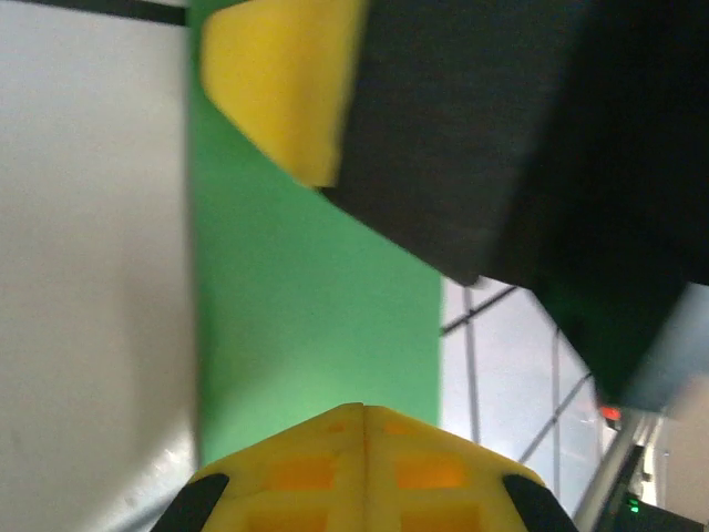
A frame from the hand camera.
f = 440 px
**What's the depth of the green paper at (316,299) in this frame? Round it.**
12 cm.

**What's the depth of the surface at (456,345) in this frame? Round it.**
18 cm.

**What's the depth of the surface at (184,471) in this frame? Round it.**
10 cm.

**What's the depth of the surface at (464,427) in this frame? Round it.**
19 cm.

